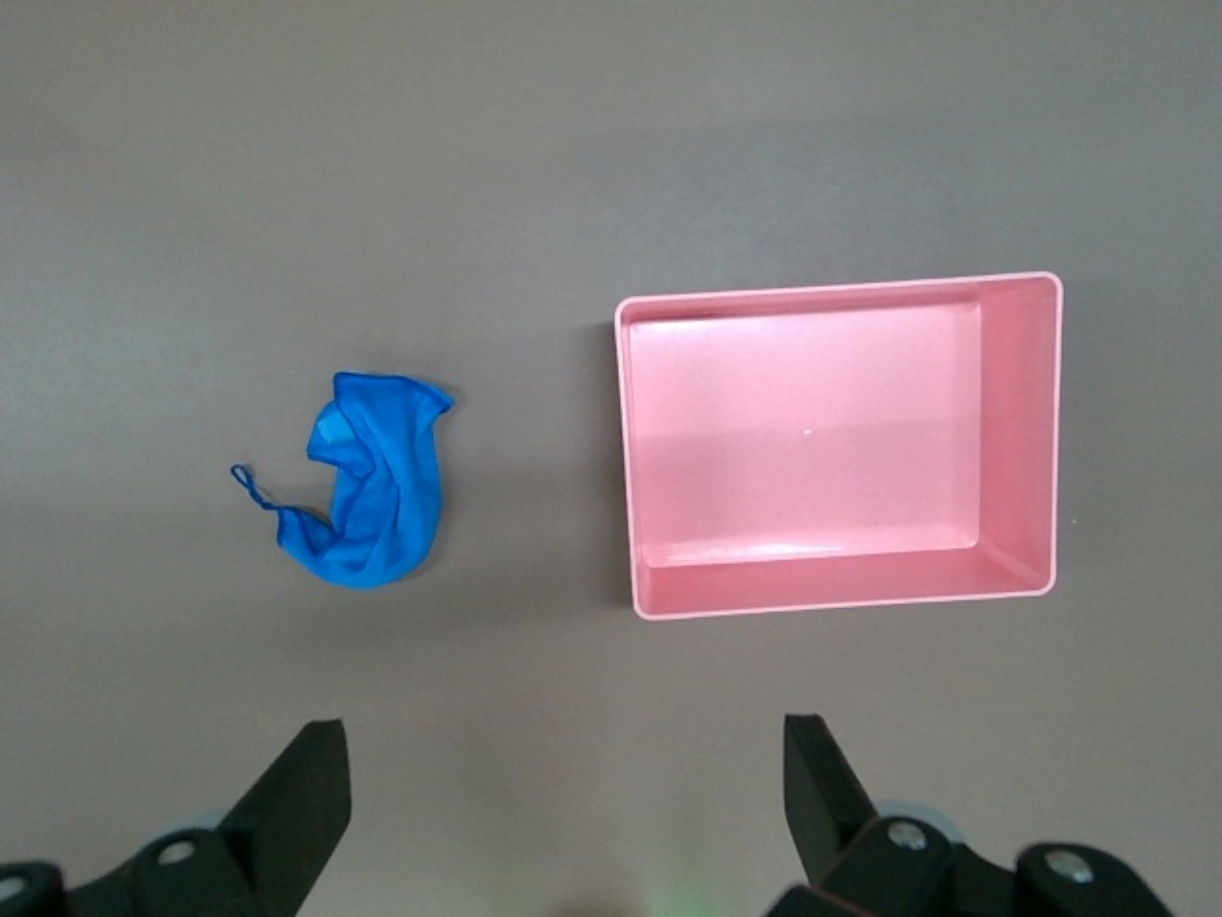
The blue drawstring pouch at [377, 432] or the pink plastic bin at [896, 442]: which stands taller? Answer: The pink plastic bin is taller.
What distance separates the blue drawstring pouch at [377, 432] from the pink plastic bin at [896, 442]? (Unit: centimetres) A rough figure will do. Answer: Looks like 44 cm.
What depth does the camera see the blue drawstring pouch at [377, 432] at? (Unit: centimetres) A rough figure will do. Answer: I'd estimate 61 cm.
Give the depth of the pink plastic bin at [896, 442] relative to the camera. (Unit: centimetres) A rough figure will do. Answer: It's roughly 63 cm from the lens.
